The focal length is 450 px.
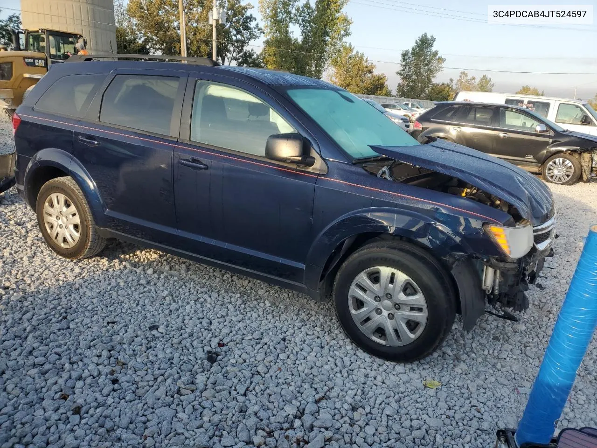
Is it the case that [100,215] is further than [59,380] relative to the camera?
Yes

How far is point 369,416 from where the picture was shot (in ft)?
8.80

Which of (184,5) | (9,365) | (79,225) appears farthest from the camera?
(184,5)

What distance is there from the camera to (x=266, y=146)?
3.17m

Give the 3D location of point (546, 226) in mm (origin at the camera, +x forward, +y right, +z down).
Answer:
(3234, 1800, 15)

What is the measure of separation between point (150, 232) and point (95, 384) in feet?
4.78

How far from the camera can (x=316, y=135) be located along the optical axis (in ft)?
10.6

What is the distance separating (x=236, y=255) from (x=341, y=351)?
1.09m

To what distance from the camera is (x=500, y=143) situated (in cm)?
1052

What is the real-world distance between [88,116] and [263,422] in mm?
3119

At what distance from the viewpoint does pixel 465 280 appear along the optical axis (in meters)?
2.87

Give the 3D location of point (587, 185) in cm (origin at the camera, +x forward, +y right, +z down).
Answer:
(1042, 675, -89)

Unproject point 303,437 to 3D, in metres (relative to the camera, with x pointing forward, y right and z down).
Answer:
(2.49, 0.03, 1.19)

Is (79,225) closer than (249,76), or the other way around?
(249,76)

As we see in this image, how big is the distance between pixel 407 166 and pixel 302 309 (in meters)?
1.48

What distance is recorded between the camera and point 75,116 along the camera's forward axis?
13.6 feet

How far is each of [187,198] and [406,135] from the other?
212 cm

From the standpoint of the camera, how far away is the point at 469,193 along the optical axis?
332cm

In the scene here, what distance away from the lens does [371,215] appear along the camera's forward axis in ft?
9.78

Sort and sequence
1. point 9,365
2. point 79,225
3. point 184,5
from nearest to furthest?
point 9,365 < point 79,225 < point 184,5

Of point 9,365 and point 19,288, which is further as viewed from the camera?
point 19,288

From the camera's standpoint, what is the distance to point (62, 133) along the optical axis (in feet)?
13.6

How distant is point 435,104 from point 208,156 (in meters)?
9.10
